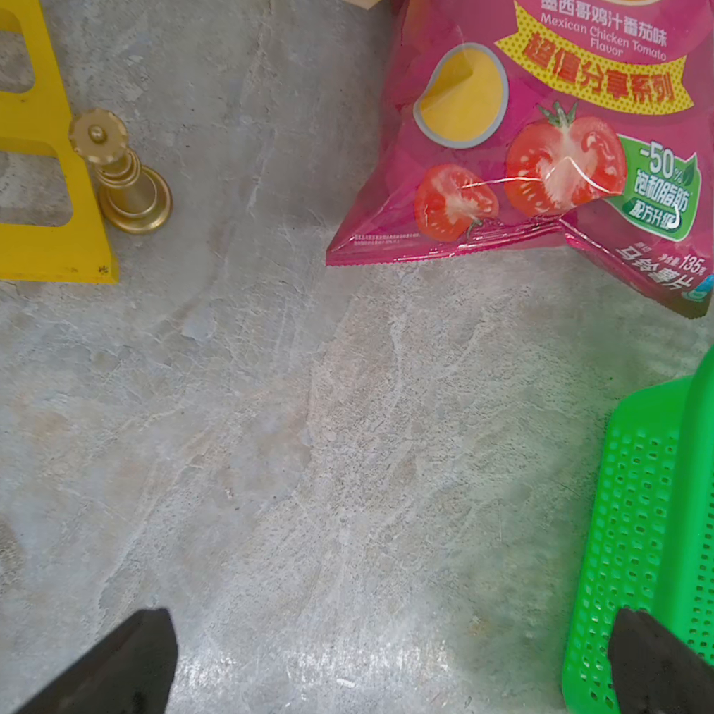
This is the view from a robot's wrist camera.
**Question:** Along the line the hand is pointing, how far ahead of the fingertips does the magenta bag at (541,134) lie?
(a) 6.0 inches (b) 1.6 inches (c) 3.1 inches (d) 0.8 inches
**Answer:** a

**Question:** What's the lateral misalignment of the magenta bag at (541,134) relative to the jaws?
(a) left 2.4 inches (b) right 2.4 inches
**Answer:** b

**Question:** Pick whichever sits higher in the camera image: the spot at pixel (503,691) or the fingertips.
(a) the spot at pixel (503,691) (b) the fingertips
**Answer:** b

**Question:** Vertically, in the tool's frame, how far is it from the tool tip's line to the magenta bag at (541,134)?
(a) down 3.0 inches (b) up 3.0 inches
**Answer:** b

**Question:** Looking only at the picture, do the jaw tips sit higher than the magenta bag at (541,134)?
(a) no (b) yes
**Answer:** a

